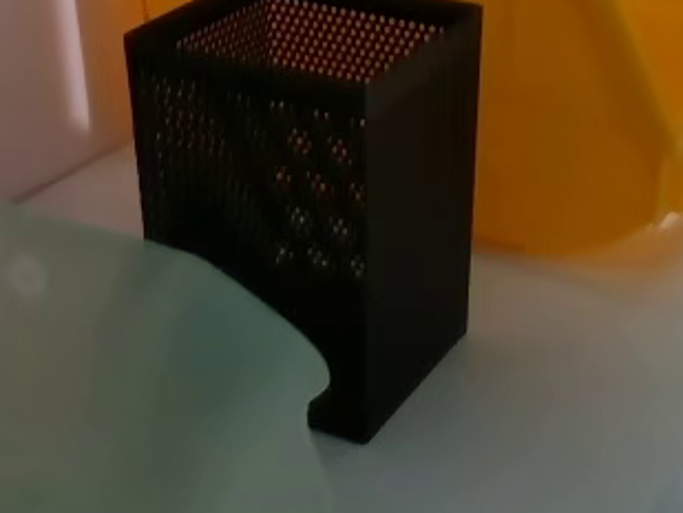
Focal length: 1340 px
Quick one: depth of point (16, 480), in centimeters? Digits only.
36.1

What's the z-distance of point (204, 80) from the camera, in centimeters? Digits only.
34.9

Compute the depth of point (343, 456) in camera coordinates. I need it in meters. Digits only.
0.376

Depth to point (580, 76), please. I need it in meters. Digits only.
0.429

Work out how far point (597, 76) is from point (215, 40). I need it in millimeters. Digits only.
123

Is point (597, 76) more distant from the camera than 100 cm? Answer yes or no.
no

